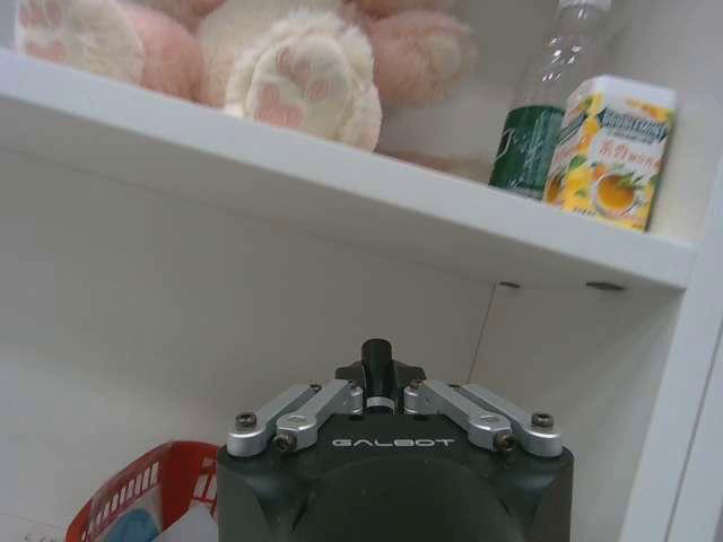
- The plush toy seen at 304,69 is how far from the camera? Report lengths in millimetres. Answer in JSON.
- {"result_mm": 189}
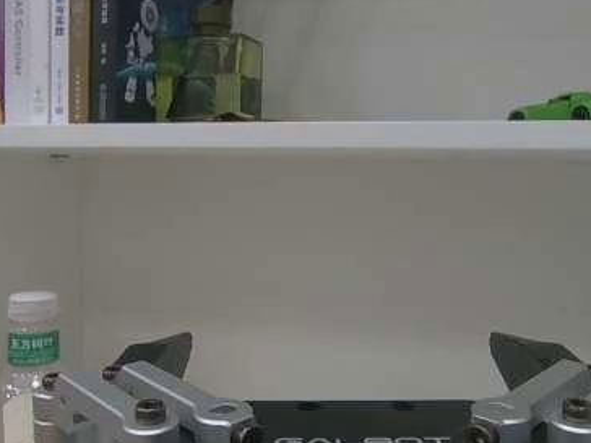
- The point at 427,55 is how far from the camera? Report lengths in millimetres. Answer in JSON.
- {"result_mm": 635}
